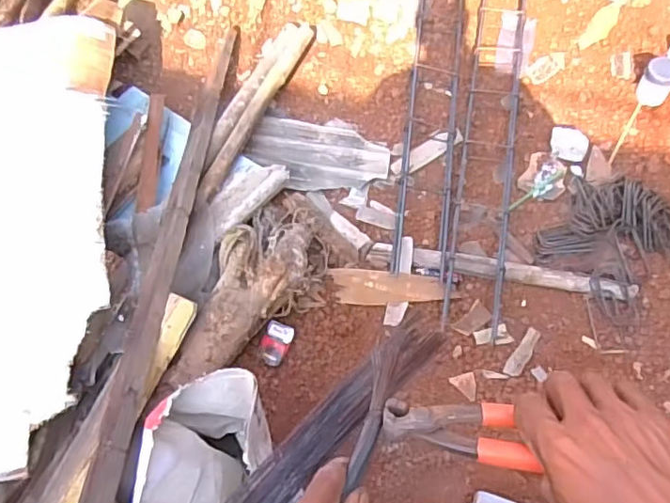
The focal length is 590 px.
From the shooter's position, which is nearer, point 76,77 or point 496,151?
point 76,77

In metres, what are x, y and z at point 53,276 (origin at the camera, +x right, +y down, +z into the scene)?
(-0.606, 0.055, 1.297)

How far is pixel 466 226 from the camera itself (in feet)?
5.48

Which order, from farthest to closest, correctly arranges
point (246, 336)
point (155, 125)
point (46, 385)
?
point (155, 125) → point (246, 336) → point (46, 385)

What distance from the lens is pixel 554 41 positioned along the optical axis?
1944mm

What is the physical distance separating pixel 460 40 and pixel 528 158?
1.609ft

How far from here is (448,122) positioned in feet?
5.94

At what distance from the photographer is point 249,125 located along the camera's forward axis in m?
1.71

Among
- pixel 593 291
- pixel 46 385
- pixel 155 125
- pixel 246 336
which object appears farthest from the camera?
pixel 155 125

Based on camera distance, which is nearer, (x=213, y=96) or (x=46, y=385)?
(x=46, y=385)

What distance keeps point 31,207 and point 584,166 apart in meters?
1.51

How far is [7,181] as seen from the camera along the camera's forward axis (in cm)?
137.9

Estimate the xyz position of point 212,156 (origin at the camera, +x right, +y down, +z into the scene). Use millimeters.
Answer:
(-338, -264, 1648)

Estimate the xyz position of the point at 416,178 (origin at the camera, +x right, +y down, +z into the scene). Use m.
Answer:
(0.247, -0.221, 1.751)

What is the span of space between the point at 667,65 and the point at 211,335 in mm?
1550

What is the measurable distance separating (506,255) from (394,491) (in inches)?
26.91

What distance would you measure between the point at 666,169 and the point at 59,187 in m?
1.67

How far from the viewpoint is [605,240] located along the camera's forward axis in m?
1.56

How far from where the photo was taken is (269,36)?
199.1 cm

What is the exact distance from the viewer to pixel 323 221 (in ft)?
5.34

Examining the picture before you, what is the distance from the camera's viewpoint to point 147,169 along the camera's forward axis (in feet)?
5.37

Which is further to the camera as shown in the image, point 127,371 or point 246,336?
point 246,336

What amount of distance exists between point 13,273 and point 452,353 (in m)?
1.03
